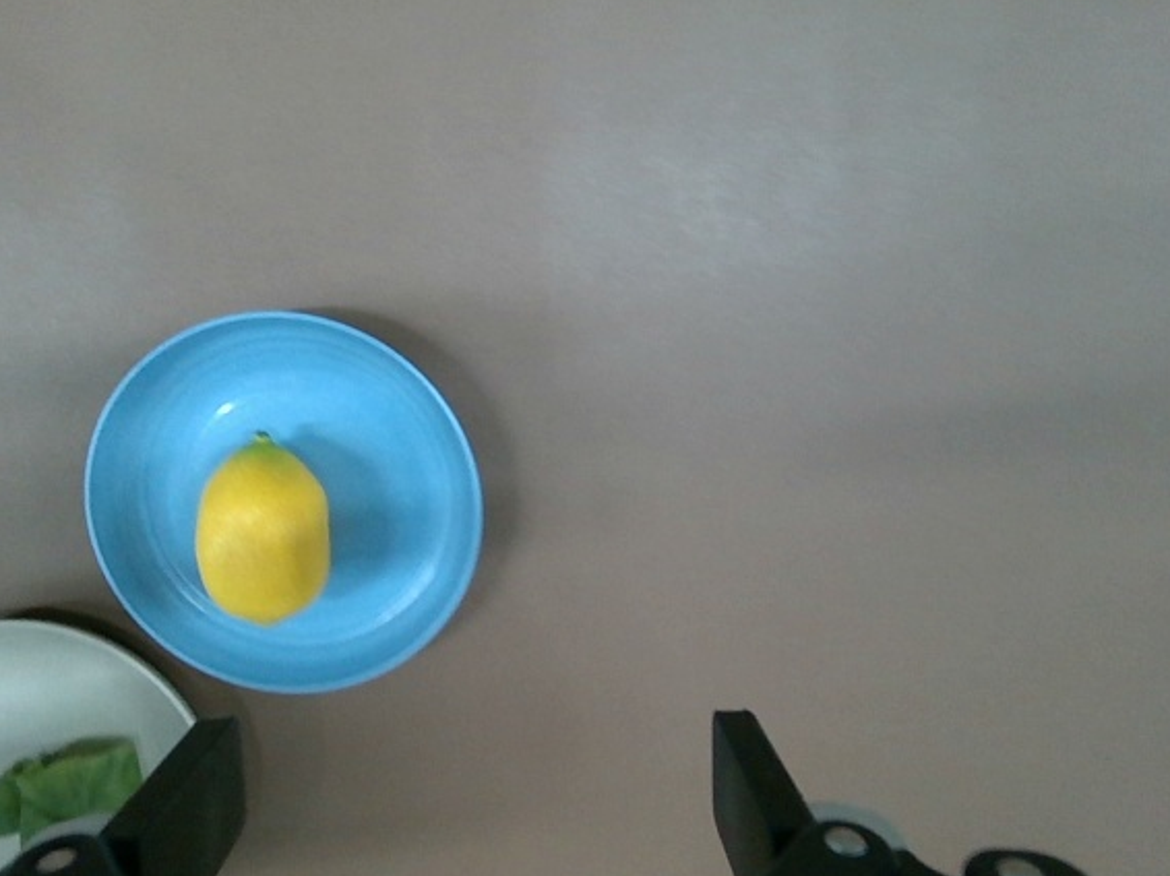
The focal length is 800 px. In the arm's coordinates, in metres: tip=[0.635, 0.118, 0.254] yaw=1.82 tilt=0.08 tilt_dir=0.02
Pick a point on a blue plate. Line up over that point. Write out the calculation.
Blue plate: pixel (294, 377)
Where the gripper would land: (514, 454)
Gap right in the image ~ -0.110 m
Gap up in the image ~ 0.042 m
Image right, in the arm's axes = (cos(yaw), sin(yaw)) = (cos(1.82), sin(1.82)) = (-0.247, 0.969)
Image up, in the arm's axes = (-sin(yaw), cos(yaw)) = (-0.969, -0.247)
Move = gap right * image right + gap up * image up = -0.110 * (-0.247, 0.969) + 0.042 * (-0.969, -0.247) = (-0.014, -0.117) m
New position = tip + move = (0.635, 0.118) + (-0.014, -0.117) = (0.621, 0.001) m
Length of the move = sqrt((-0.014)**2 + (-0.117)**2) = 0.118 m
Already lined up (within 0.02 m)? 0.118 >= 0.02, so no
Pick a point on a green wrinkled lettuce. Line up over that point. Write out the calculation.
Green wrinkled lettuce: pixel (87, 775)
Where the gripper would land: (514, 454)
Gap right in the image ~ -0.227 m
Gap up in the image ~ -0.167 m
Image right, in the arm's axes = (cos(yaw), sin(yaw)) = (cos(1.82), sin(1.82)) = (-0.247, 0.969)
Image up, in the arm's axes = (-sin(yaw), cos(yaw)) = (-0.969, -0.247)
Move = gap right * image right + gap up * image up = -0.227 * (-0.247, 0.969) + (-0.167) * (-0.969, -0.247) = (0.218, -0.179) m
New position = tip + move = (0.635, 0.118) + (0.218, -0.179) = (0.853, -0.061) m
Length of the move = sqrt(0.218**2 + (-0.179)**2) = 0.282 m
Already lined up (within 0.02 m)? 0.282 >= 0.02, so no
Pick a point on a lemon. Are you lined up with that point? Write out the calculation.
Lemon: pixel (263, 517)
Where the gripper would land: (514, 454)
Gap right in the image ~ -0.110 m
Gap up in the image ~ -0.013 m
Image right, in the arm's axes = (cos(yaw), sin(yaw)) = (cos(1.82), sin(1.82)) = (-0.247, 0.969)
Image up, in the arm's axes = (-sin(yaw), cos(yaw)) = (-0.969, -0.247)
Move = gap right * image right + gap up * image up = -0.110 * (-0.247, 0.969) + (-0.013) * (-0.969, -0.247) = (0.040, -0.103) m
New position = tip + move = (0.635, 0.118) + (0.040, -0.103) = (0.675, 0.015) m
Length of the move = sqrt(0.040**2 + (-0.103)**2) = 0.110 m
Lined up (within 0.02 m)? 0.110 >= 0.02, so no
